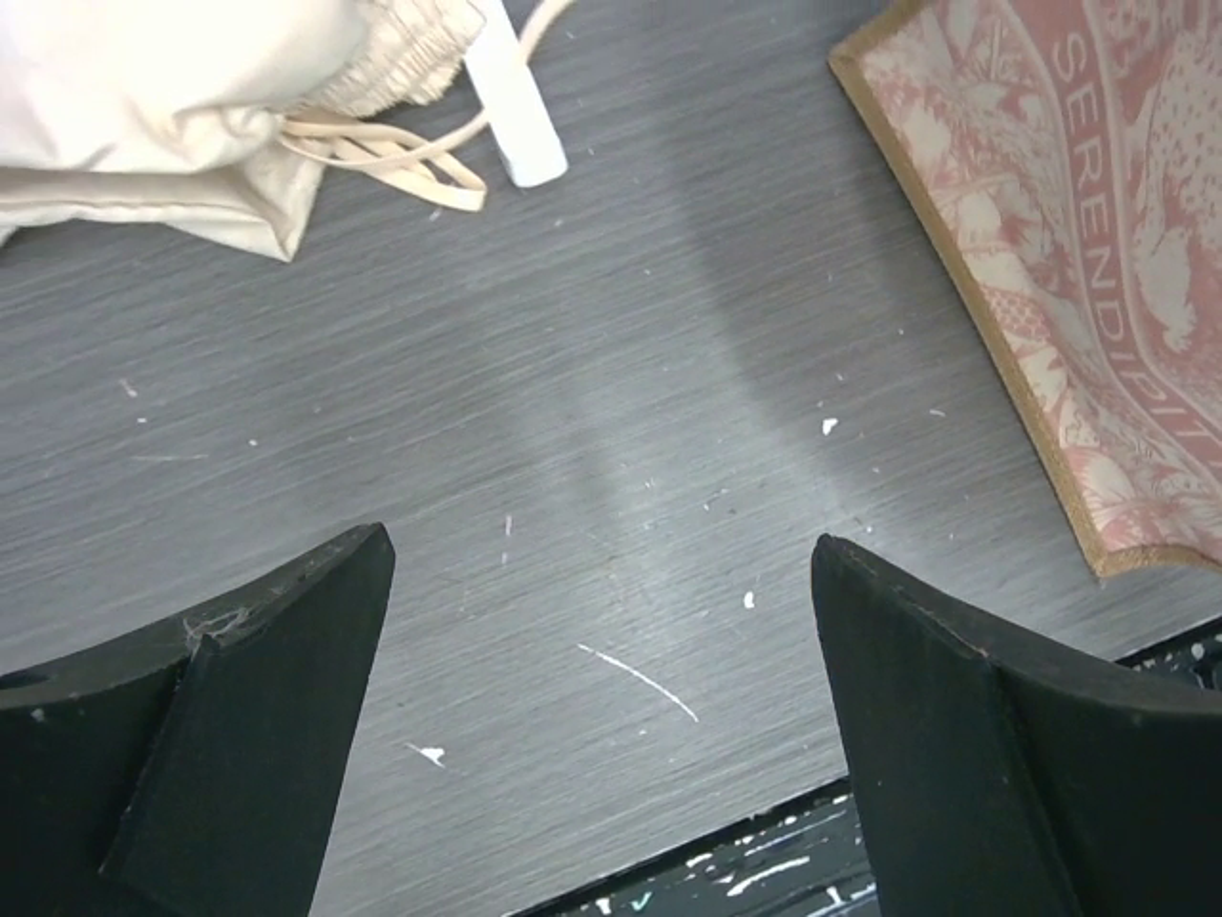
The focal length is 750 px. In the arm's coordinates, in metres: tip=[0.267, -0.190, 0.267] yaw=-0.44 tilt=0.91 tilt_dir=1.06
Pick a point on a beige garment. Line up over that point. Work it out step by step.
Beige garment: at (172, 117)
Where the gripper would land: (557, 505)
Offset right in the image: about -0.159 m
Offset up in the image: about 0.155 m
Image right, in the arm's axes = (cos(yaw), sin(yaw)) = (cos(-0.44), sin(-0.44)) = (0.905, -0.426)
Image up, in the arm's axes = (-sin(yaw), cos(yaw)) = (0.426, 0.905)
Move = offset right * image right + offset up * image up = -0.159 * (0.905, -0.426) + 0.155 * (0.426, 0.905) = (-0.078, 0.208) m
Target = tip + move = (0.267, -0.190) + (-0.078, 0.208) = (0.189, 0.018) m
Length of the move = sqrt((-0.078)^2 + 0.208^2) = 0.222 m
Lined up before the move (within 0.02 m)? 0.222 >= 0.02, so no
